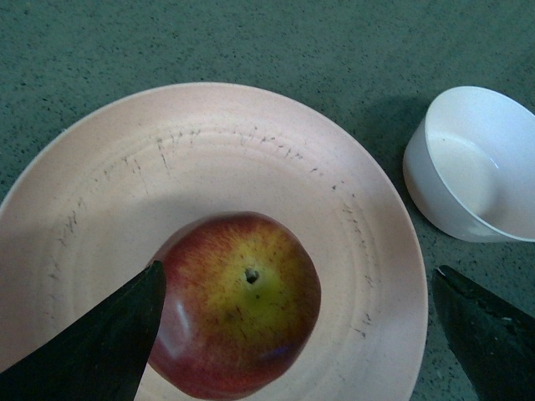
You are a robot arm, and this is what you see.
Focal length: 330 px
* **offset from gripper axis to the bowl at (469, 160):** right: 15.9 cm / down: 3.6 cm
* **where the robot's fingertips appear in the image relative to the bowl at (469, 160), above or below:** below
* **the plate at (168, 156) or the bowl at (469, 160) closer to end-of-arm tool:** the plate
